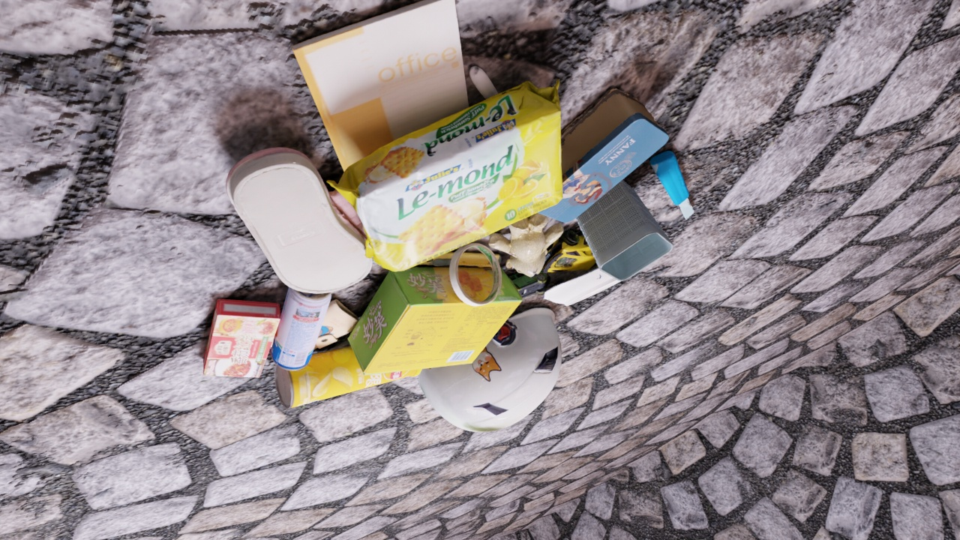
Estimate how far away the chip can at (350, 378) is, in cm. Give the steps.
Edge pixels: (283, 404), (416, 369)
Real size across the line of sight ≈ 20.5 cm
Size in pixels = sqrt((416 - 283)^2 + (404 - 369)^2) = 138 px
Focal length ≈ 690 px
Depth = focal length * real size / size in pixels = 690 * 20.5 / 138 = 102.5 cm
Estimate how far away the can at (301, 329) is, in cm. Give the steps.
Edge pixels: (309, 293), (287, 369)
Real size across the line of sight ≈ 10.1 cm
Size in pixels = sqrt((309 - 287)^2 + (369 - 293)^2) = 79 px
Depth = focal length * real size / size in pixels = 690 * 10.1 / 79 = 88.2 cm
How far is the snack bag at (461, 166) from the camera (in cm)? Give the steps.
Edge pixels: (331, 185), (557, 84)
Real size across the line of sight ≈ 26.0 cm
Size in pixels = sqrt((557 - 331)^2 + (185 - 84)^2) = 248 px
Depth = focal length * real size / size in pixels = 690 * 26.0 / 248 = 72.3 cm
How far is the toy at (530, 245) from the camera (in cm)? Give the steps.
Edge pixels: (539, 214), (506, 268)
Real size across the line of sight ≈ 8.6 cm
Size in pixels = sqrt((539 - 506)^2 + (268 - 214)^2) = 63 px
Depth = focal length * real size / size in pixels = 690 * 8.6 / 63 = 94.2 cm
